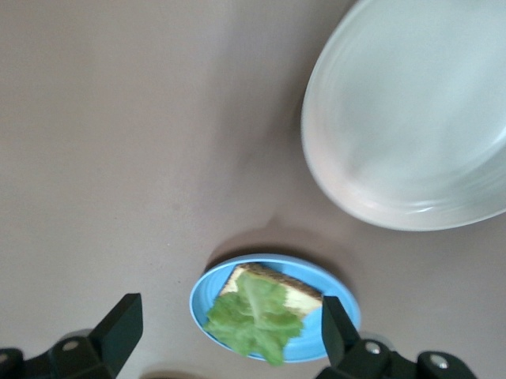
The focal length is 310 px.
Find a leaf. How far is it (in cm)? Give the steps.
Location: (250, 320)
Edge pixels: (220, 296), (291, 337)
Size in the image = sqrt((291 - 220)^2 + (337 - 296)^2) = 82 px
Real size: about 9.9 cm
Distance from the camera = focal length * real size / size in the image = 310 * 9.9 / 82 = 37.4 cm
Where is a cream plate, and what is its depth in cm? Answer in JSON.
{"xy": [405, 108], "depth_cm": 22.7}
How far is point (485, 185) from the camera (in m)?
0.246
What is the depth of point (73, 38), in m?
0.240
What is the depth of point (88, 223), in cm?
35.4
